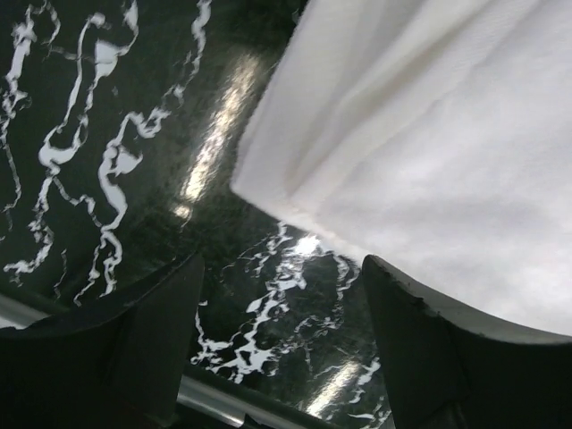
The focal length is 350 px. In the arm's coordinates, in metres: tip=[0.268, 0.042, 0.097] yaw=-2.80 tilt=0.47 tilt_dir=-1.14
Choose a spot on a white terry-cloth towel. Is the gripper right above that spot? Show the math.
White terry-cloth towel: pixel (407, 138)
Spot straight below the gripper: (290, 199)
Error right in the picture ~ 0.066 m
Error up in the picture ~ 0.042 m
Picture right, in the arm's axes = (cos(yaw), sin(yaw)) = (cos(-2.80), sin(-2.80)) = (-0.942, -0.335)
Picture up, in the arm's axes = (-sin(yaw), cos(yaw)) = (0.335, -0.942)
Move = error right * picture right + error up * picture up = 0.066 * (-0.942, -0.335) + 0.042 * (0.335, -0.942) = (-0.048, -0.062) m
Target = tip + move = (0.268, 0.042) + (-0.048, -0.062) = (0.220, -0.020) m
Length of the move = sqrt((-0.048)**2 + (-0.062)**2) = 0.078 m
Lined up (within 0.02 m)? 0.078 >= 0.02, so no
